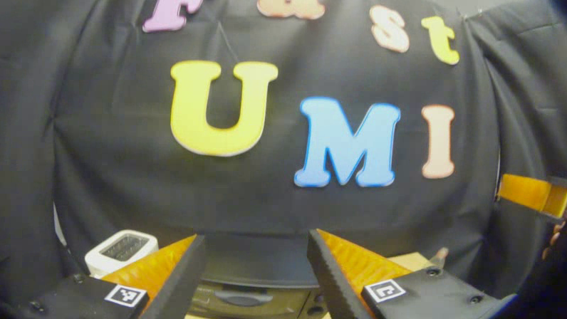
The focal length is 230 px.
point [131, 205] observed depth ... 66 cm.
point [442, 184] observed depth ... 82 cm.
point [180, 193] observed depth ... 68 cm.
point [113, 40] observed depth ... 61 cm.
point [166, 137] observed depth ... 66 cm.
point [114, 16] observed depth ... 59 cm.
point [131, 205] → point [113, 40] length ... 77 cm.
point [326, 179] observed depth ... 75 cm.
